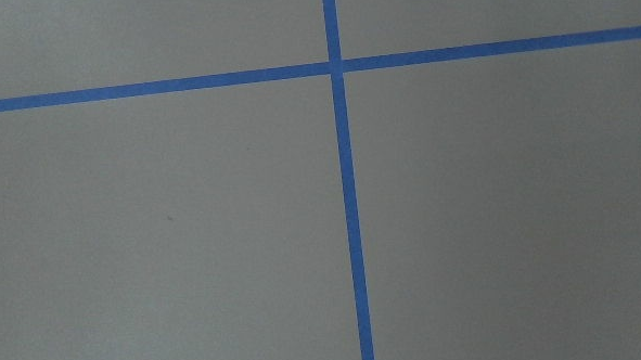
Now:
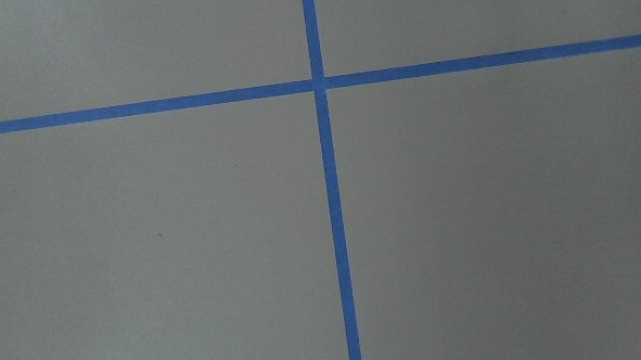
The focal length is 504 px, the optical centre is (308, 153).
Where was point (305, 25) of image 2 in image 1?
[323, 5]
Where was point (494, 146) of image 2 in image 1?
[514, 135]
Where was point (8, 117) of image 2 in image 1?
[14, 94]
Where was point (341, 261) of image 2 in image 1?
[354, 249]
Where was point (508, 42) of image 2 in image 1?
[532, 28]
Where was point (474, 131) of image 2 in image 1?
[494, 119]
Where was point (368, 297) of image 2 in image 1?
[381, 286]
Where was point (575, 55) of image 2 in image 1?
[600, 43]
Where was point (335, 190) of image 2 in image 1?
[350, 176]
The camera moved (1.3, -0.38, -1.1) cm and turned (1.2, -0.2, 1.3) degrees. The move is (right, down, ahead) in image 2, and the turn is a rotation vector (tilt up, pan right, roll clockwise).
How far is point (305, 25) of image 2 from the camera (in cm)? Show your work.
Match in image 1: (323, 5)
Lens distortion: small
Corrected for the turn = (323, 5) rotated by (-1.2, 0.2, -1.3) degrees = (321, 16)
Disparity in x = 321 − 305 = 16 px
Pixels from centre = 321 − 308 = 13 px
Depth = (focal length × move right − pixels from centre × move ahead) / disparity = (504 × 1.3 − 13 × (-1.1)) / 16 = (655.2 − (-14.3)) / 16 = 669.5 / 16 = 41.8 cm
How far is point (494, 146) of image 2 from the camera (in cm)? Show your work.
Match in image 1: (514, 135)
Lens distortion: small
Corrected for the turn = (514, 135) rotated by (-1.2, 0.2, -1.3) degrees = (516, 141)
Disparity in x = 516 − 494 = 22 px
Pixels from centre = 516 − 308 = 208 px
Depth = (focal length × move right − pixels from centre × move ahead) / disparity = (504 × 1.3 − 208 × (-1.1)) / 22 = (655.2 − (-228.8)) / 22 = 884 / 22 = 40.2 cm
